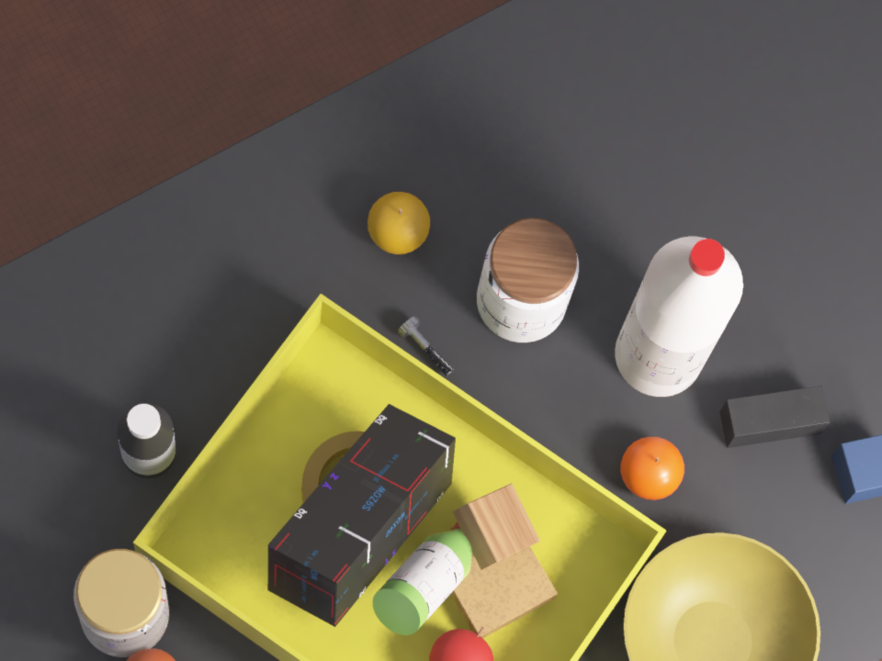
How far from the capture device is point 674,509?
2.666 m

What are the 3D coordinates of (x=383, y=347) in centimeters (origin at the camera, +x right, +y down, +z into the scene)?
(-5.5, 1.6, 263.1)

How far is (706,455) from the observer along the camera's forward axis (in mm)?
2683

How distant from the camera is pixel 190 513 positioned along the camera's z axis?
8.632 feet

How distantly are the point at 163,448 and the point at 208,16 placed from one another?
1030 millimetres

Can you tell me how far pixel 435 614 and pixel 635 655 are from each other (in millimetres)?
196

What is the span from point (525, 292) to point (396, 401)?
189mm

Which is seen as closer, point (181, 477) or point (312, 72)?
point (181, 477)

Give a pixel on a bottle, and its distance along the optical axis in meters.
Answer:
[678, 315], 2.468 meters

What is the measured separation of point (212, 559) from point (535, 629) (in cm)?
31.6

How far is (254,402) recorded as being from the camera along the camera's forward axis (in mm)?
2636

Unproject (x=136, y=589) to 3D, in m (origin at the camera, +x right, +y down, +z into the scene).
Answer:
(-0.277, 0.236, 2.490)

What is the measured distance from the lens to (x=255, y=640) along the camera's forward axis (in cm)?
258.6

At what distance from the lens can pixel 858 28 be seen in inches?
111.27

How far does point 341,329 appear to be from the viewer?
2.668 metres

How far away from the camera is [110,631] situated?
97.62 inches

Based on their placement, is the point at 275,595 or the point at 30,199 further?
the point at 30,199

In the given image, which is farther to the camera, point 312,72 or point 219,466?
point 312,72

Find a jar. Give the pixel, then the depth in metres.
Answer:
[121,602], 2.486 metres
